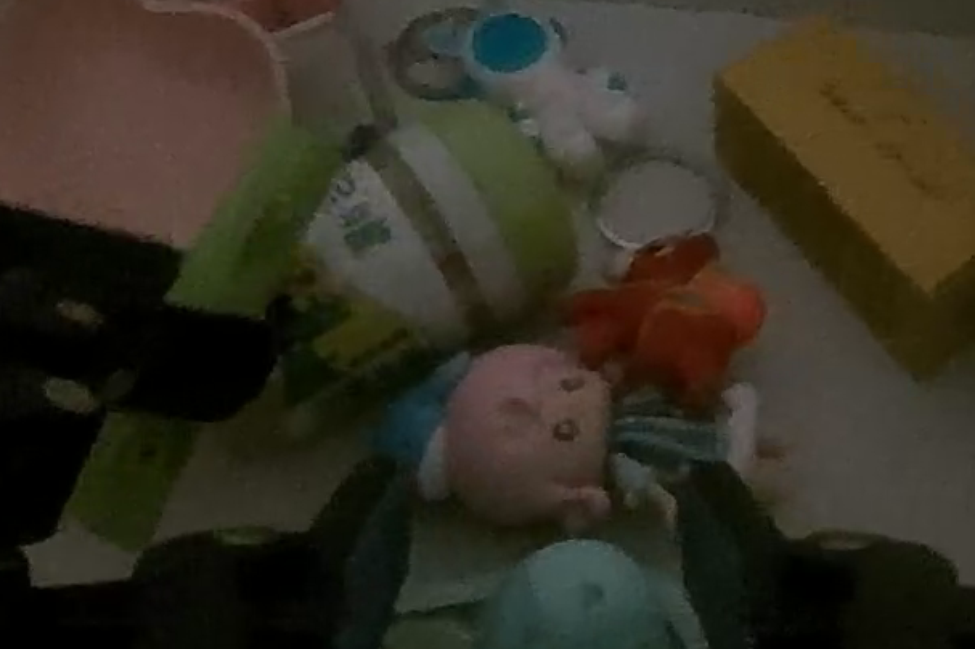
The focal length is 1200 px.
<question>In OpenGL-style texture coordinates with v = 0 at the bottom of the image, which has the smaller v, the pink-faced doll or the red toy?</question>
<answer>The pink-faced doll</answer>
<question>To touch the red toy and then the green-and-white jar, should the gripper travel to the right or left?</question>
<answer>Left</answer>
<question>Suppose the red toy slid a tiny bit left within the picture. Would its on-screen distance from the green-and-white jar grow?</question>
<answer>No</answer>
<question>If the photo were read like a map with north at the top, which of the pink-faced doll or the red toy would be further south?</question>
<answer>The pink-faced doll</answer>
